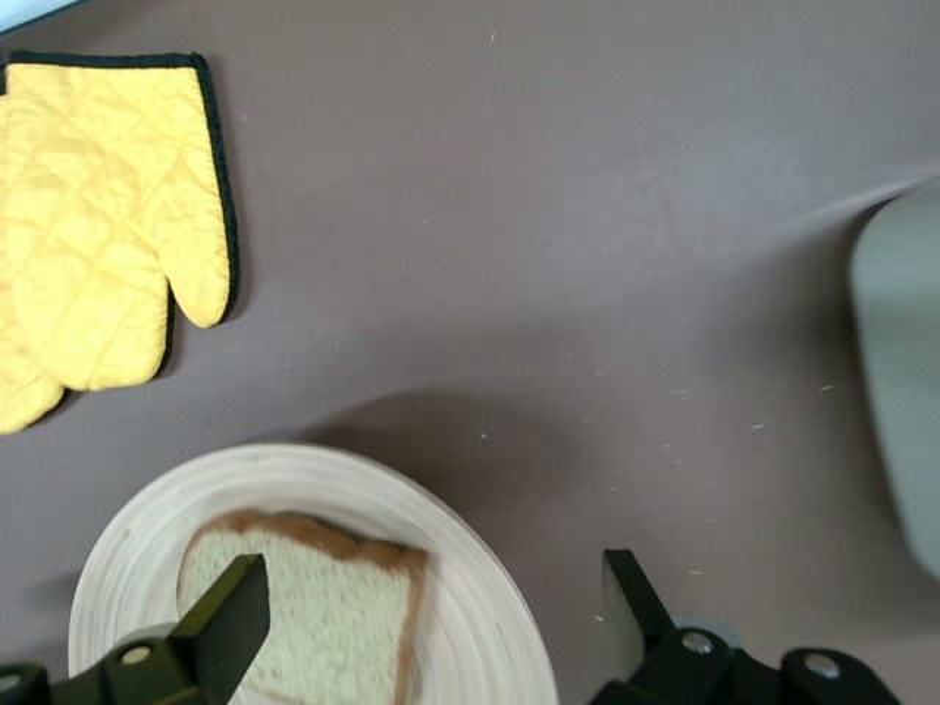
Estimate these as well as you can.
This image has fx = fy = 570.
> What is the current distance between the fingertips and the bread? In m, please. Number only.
0.181
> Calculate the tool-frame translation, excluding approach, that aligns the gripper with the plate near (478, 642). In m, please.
right by 0.015 / down by 0.120
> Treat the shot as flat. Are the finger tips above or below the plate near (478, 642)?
above
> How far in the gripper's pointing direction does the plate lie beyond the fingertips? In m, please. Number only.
0.142
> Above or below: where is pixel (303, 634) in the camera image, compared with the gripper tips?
below
